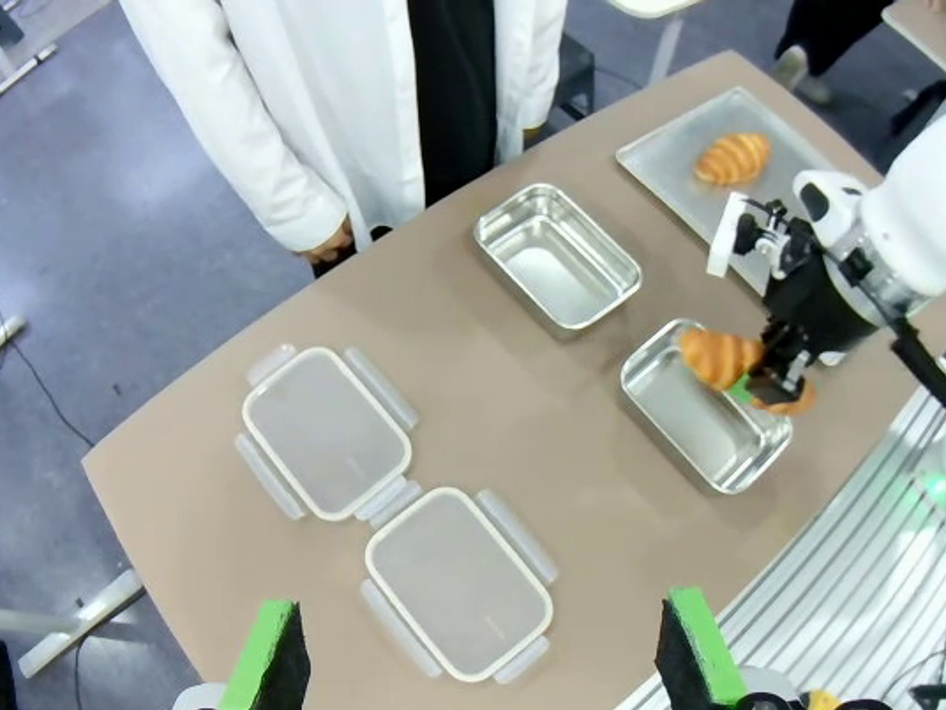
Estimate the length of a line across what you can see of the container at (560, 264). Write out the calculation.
Real size ≈ 18.1 cm
Opposite edges: (501, 206), (607, 312)
Size in pixels = sqrt((607 - 501)^2 + (312 - 206)^2) = 150 px
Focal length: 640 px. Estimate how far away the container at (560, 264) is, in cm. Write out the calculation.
Distance from the camera = focal length * real size / size in pixels = 640 * 18.1 / 150 = 77.2 cm
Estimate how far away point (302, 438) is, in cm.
68.7
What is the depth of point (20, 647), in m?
1.42
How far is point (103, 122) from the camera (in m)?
1.97
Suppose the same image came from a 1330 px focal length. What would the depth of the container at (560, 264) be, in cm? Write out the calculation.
Distance from the camera = focal length * real size / size in pixels = 1330 * 18.1 / 150 = 160.5 cm
